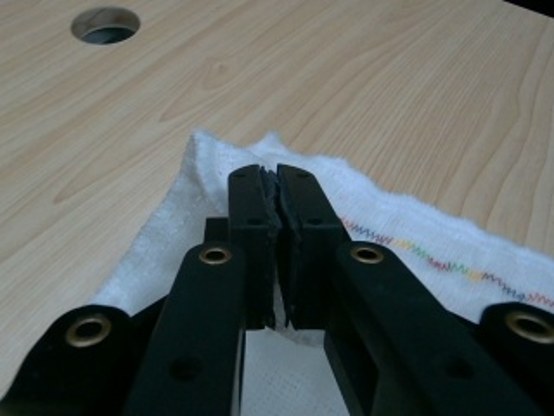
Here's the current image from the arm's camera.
In this image, the depth of the spot at (14, 243) is roughly 6.5 in.
From the viewpoint, the spot at (435, 40) is farther than the spot at (437, 208) by approximately 3.7 in.
The distance from the camera to the spot at (37, 394) is 1.8 in.
Depth-wise, the spot at (96, 71) exceeds the spot at (26, 189) by 2.2 in.
